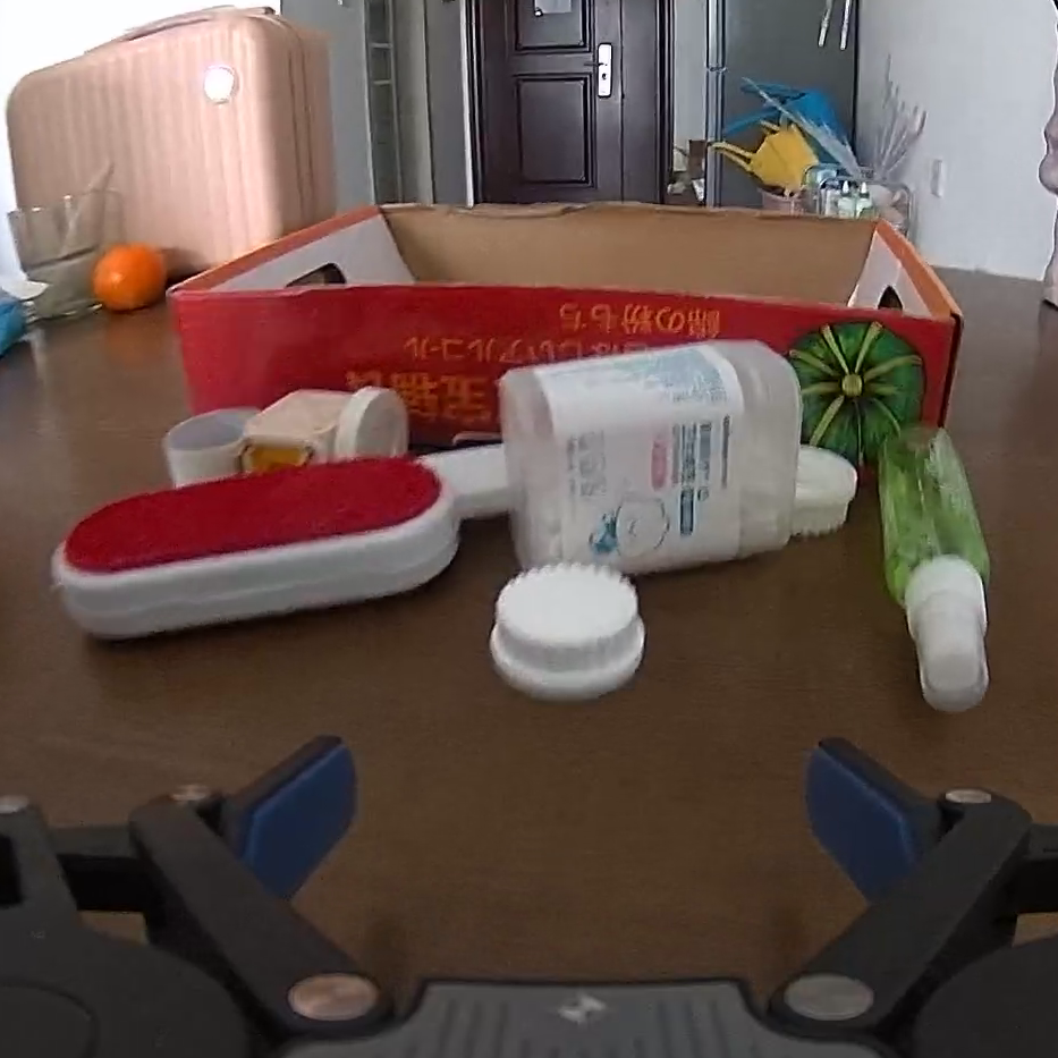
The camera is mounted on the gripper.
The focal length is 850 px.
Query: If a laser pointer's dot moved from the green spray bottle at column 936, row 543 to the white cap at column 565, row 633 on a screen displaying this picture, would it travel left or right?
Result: left
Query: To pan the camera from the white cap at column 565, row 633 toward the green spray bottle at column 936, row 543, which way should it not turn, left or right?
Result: left
